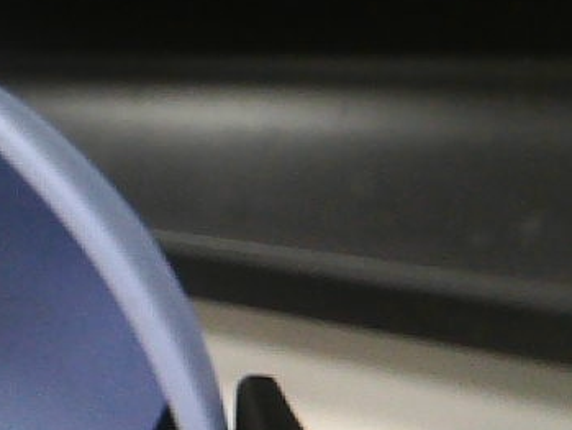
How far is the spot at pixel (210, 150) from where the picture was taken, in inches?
13.7 in
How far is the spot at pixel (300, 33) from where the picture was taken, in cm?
34.0 cm
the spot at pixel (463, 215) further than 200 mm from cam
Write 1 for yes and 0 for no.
1
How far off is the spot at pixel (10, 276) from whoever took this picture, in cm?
13.7 cm
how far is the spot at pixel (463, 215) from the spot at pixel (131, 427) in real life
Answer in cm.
18.9 cm
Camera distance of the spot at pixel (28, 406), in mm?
142 mm
